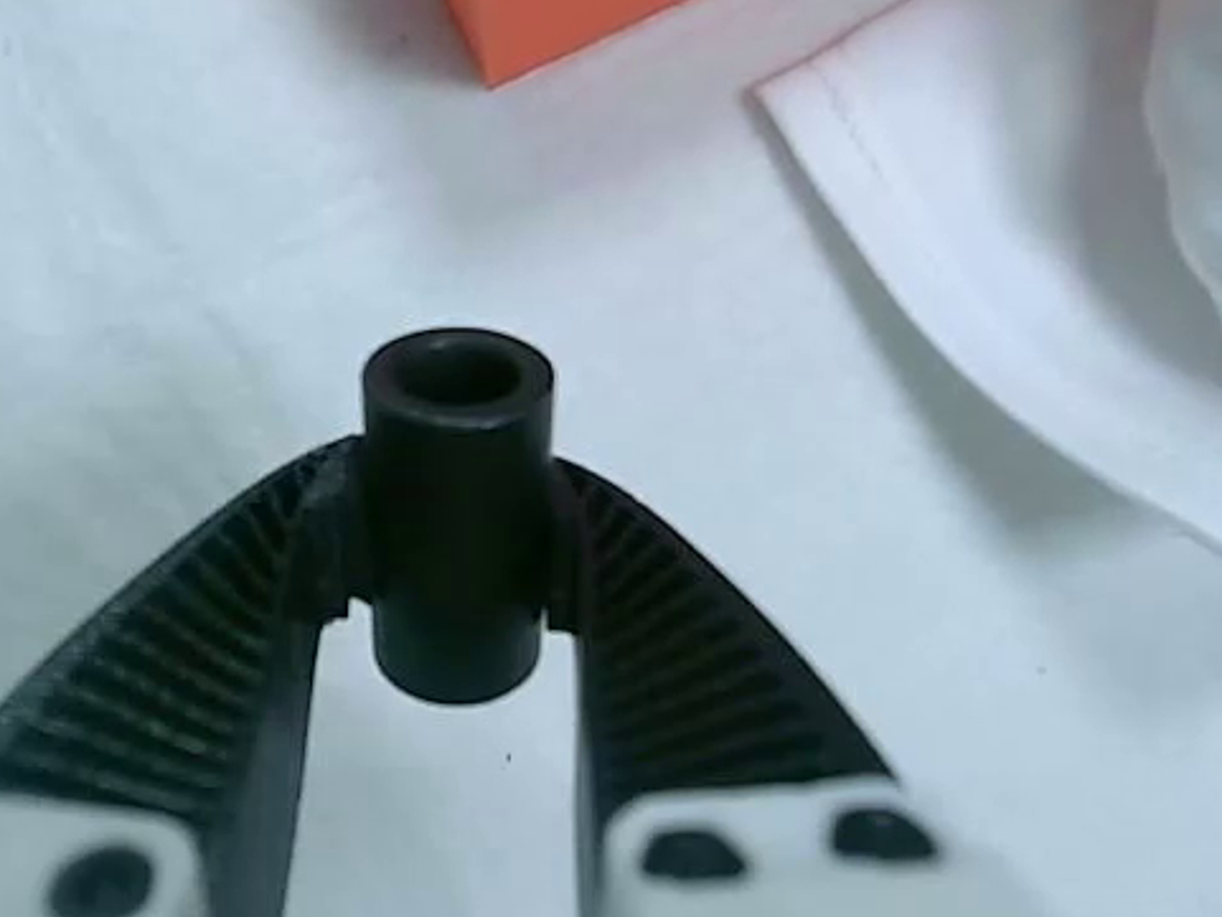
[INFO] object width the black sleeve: 2 centimetres.
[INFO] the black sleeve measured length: 4 centimetres.
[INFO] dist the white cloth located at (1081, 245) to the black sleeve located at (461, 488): 13 centimetres.
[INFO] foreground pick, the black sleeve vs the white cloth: The black sleeve.
